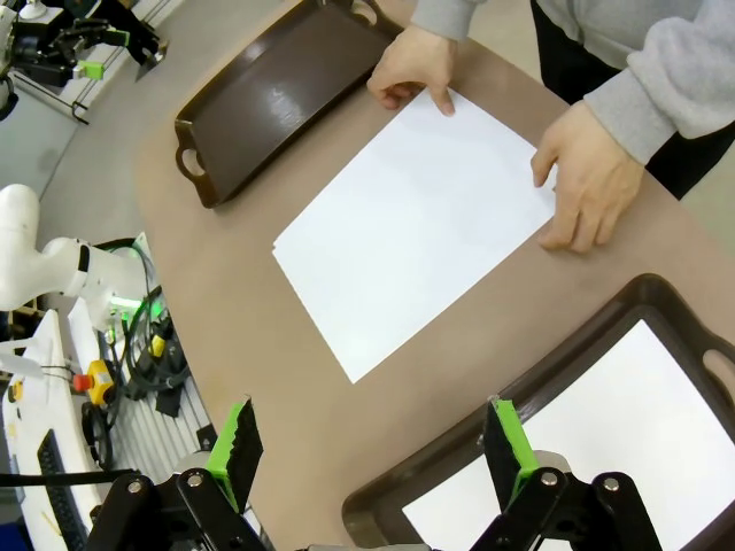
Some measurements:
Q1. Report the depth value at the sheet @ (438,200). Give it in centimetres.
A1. About 45.0 centimetres

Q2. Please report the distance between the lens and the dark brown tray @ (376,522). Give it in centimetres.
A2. About 38.1 centimetres

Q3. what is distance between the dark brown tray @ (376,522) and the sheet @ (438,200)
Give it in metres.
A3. About 0.354 metres

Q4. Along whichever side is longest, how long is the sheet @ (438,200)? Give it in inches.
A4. About 12.5 inches

